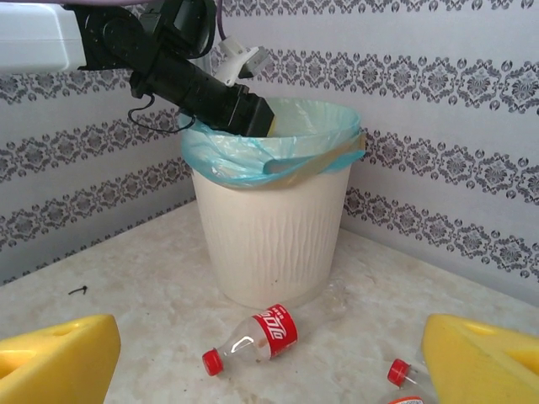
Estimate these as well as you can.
If the image were rotated 180 degrees in its own plane, which side of the red-labelled bottle at <257, 338> would the red-capped bottle at <397, 371> be on, left or right?
Left
If a vertical line is drawn on the image halfway between the red-labelled bottle at <257, 338> and the red-capped bottle at <397, 371>, is the red-labelled bottle at <257, 338> to its left or right?
Left
